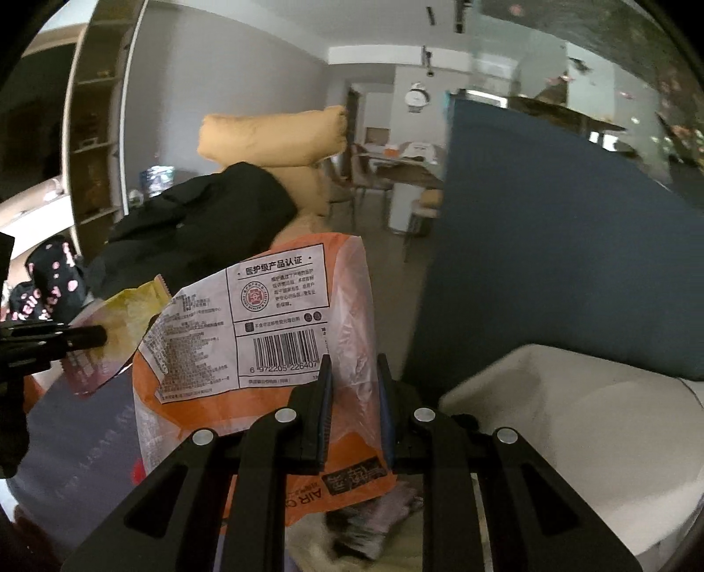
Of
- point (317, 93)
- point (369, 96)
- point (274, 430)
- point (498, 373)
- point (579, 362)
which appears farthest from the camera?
point (369, 96)

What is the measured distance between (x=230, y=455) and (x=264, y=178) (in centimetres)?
86.1

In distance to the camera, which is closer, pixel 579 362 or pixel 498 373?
pixel 579 362

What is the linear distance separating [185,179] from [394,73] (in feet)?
12.194

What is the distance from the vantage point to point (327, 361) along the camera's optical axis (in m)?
0.105

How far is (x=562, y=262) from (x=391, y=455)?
0.313 metres

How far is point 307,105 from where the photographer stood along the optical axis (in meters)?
3.208

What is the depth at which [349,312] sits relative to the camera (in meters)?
0.106

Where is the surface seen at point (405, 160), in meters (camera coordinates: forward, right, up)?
(2.228, 0.473, 1.236)

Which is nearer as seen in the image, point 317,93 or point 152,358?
point 152,358

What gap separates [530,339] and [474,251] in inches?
5.87

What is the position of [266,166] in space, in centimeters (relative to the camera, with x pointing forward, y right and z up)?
(94.2, -34.0, 50.8)

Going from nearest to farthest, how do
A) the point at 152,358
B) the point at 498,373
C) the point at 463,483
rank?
the point at 463,483, the point at 152,358, the point at 498,373

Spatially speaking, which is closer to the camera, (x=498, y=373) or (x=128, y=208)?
(x=498, y=373)

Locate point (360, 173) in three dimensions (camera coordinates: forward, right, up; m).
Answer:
(3.032, 0.090, 1.476)

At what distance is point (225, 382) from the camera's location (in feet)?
0.394

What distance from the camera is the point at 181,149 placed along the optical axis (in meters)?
1.730

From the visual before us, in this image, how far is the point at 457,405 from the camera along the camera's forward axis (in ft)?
1.290

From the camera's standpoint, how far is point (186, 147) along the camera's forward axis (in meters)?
1.761

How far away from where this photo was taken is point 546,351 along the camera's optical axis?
0.277 metres

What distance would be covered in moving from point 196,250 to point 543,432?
28.89 inches

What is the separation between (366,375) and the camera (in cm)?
9.9

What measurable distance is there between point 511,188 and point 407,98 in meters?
4.255
